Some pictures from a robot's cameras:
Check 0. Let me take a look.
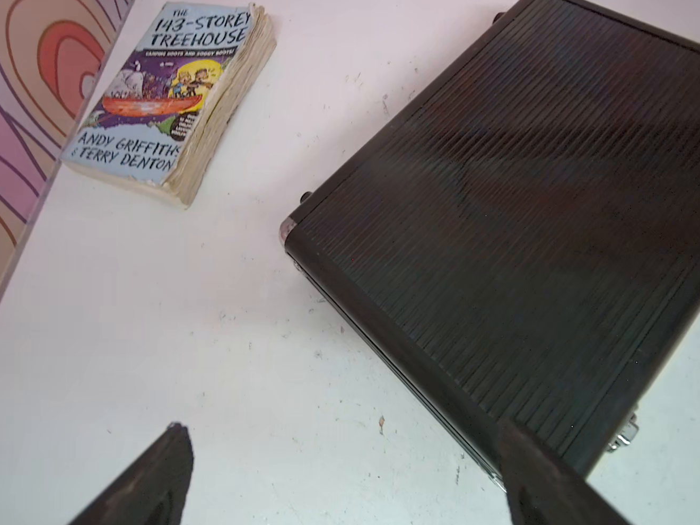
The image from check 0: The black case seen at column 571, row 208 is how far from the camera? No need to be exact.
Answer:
It's about 22 centimetres away.
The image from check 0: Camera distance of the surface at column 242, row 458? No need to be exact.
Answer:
Looks like 25 centimetres.
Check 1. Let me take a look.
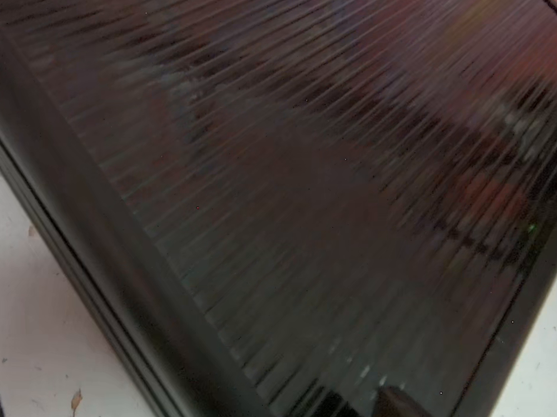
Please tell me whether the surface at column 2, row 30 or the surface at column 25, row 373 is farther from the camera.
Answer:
That would be the surface at column 25, row 373.
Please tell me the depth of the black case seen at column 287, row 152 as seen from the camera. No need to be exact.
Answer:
Approximately 13 centimetres.
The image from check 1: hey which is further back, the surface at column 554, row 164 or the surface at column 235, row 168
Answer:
The surface at column 554, row 164, by depth.
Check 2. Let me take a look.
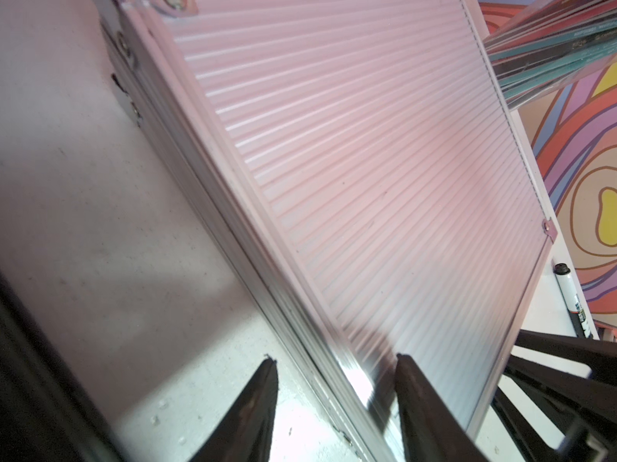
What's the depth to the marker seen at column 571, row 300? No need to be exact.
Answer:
Approximately 32 centimetres.
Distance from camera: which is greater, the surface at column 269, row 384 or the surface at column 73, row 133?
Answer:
The surface at column 73, row 133 is further away.
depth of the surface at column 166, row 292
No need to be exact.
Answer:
12 centimetres, roughly.
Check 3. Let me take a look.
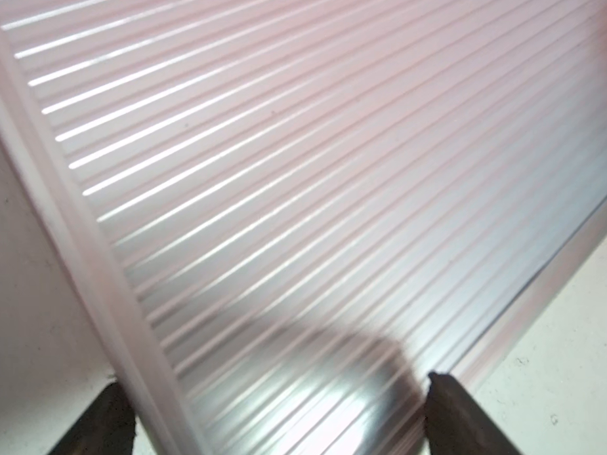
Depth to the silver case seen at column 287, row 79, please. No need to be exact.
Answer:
Roughly 9 centimetres.
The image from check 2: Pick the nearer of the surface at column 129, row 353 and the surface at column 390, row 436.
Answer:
I'd say the surface at column 390, row 436.
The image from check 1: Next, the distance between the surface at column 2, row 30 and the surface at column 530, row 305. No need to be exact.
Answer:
Straight line: 19 centimetres.
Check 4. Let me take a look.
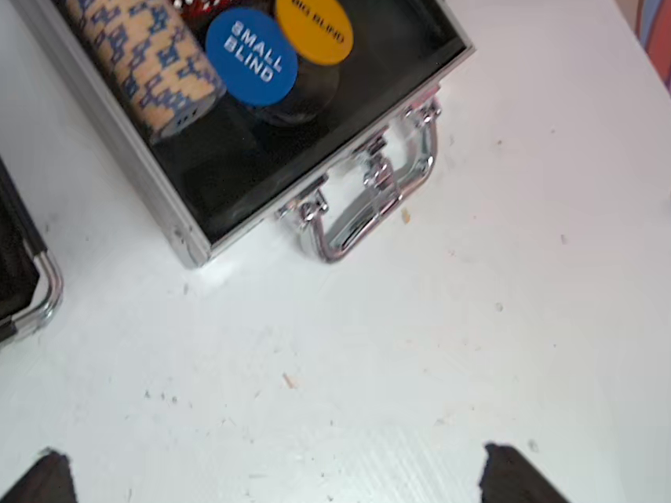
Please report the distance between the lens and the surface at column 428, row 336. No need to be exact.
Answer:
I'd estimate 29 centimetres.
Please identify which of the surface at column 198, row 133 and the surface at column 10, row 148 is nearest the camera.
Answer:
It's the surface at column 10, row 148.
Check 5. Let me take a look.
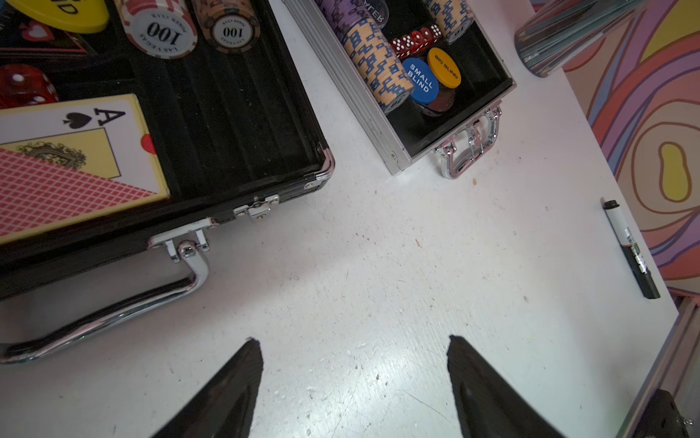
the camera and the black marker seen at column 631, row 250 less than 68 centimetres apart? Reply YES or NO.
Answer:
YES.
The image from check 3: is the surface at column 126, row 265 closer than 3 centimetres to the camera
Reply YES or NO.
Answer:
NO.
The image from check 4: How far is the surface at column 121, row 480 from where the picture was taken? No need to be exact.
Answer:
Close to 20 centimetres.
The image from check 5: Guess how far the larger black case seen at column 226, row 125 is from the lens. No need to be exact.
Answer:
Its depth is about 18 centimetres.
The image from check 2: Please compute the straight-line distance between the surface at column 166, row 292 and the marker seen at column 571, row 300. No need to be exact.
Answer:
The distance is about 47 centimetres.
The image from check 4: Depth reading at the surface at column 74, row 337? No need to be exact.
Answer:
The depth is 20 centimetres.
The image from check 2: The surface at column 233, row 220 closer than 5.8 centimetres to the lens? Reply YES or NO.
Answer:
NO.
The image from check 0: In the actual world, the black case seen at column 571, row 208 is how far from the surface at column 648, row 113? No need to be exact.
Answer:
~10 centimetres
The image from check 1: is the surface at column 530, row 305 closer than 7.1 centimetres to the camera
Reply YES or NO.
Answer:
NO.
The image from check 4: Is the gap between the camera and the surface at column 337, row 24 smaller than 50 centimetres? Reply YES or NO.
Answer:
YES.
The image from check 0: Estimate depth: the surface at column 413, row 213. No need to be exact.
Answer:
Close to 23 centimetres.
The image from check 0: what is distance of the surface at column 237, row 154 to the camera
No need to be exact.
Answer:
Somewhere near 33 centimetres.
